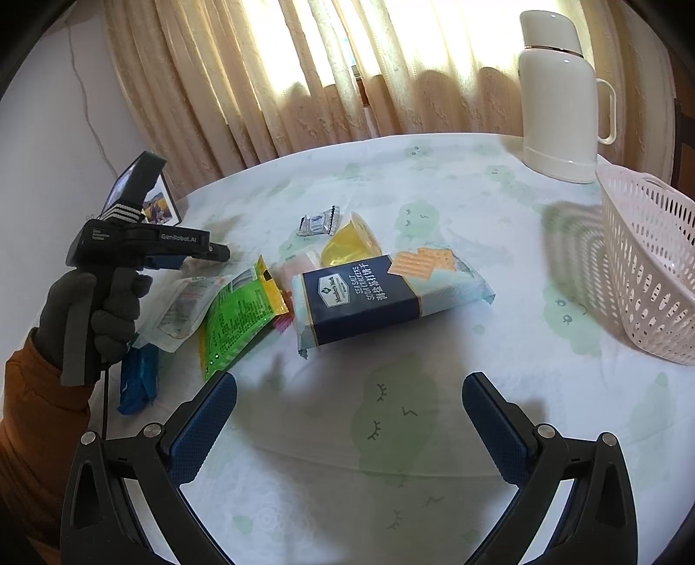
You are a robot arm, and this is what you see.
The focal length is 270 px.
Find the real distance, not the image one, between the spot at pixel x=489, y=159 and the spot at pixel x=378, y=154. 18.3 centimetres
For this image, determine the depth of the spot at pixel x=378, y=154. 40.3 centimetres
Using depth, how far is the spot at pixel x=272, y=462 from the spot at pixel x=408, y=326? 11.4 centimetres
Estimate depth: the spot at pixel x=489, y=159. 32.3 centimetres
